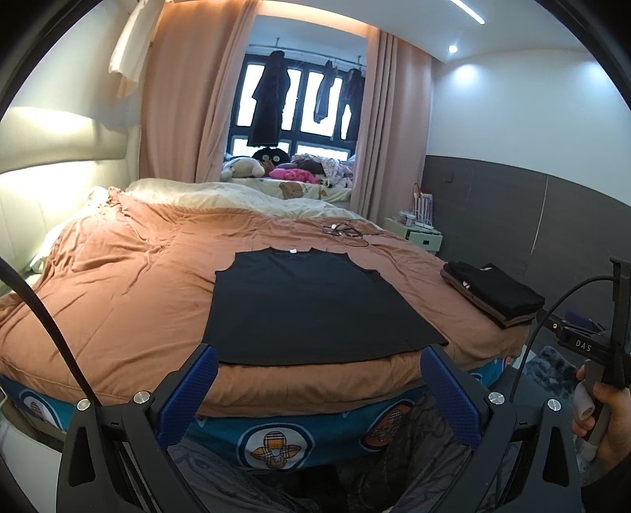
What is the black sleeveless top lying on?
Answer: The bed
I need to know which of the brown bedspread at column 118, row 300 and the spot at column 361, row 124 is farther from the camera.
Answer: spot at column 361, row 124
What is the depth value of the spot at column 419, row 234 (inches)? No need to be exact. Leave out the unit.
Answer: 71
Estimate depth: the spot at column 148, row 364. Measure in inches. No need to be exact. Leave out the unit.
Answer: 12
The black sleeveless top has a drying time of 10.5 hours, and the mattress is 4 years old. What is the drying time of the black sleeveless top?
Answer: The black sleeveless top has a drying time of 10.5 hours.
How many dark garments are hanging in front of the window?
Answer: There are three dark garments hanging there.
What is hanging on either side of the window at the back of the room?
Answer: They are long, peach-coloured curtains.
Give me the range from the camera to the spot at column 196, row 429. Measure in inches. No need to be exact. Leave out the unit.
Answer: 13
